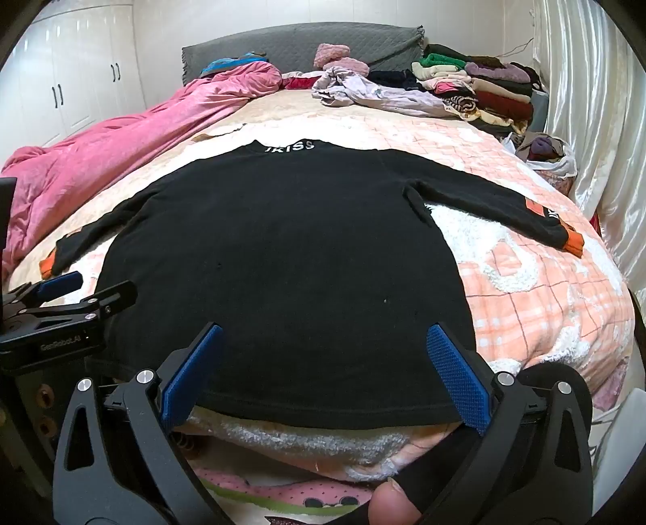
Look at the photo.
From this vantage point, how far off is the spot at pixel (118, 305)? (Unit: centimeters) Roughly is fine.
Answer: ~12 cm
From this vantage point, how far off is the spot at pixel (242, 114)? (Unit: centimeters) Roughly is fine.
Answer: ~89 cm
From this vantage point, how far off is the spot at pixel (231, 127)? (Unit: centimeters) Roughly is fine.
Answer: ~69 cm
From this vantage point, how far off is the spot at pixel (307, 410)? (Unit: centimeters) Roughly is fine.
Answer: ~16 cm
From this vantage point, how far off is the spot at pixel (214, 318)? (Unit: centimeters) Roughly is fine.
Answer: ~20 cm
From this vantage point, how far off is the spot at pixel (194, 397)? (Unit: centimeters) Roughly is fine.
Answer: ~7 cm
